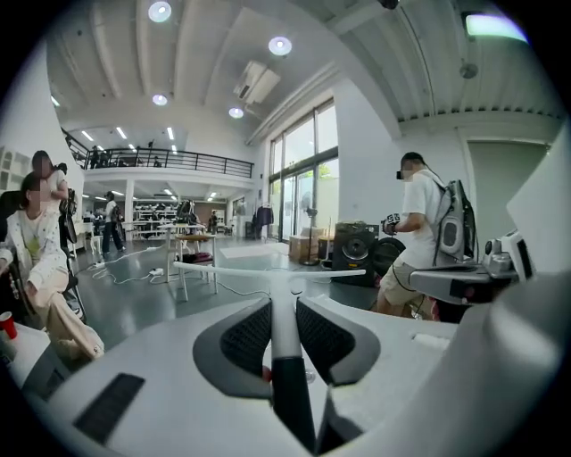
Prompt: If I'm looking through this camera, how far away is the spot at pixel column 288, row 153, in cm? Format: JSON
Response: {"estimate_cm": 417.8}

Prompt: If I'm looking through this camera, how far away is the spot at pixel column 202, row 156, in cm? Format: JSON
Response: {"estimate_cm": 433.9}

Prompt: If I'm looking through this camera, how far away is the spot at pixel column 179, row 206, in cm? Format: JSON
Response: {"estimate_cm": 171.7}

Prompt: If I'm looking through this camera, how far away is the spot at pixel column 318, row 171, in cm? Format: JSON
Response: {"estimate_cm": 329.5}

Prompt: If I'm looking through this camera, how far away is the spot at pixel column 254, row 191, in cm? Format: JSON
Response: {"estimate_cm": 544.1}

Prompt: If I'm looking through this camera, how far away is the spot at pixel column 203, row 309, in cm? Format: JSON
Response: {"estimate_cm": 105.2}

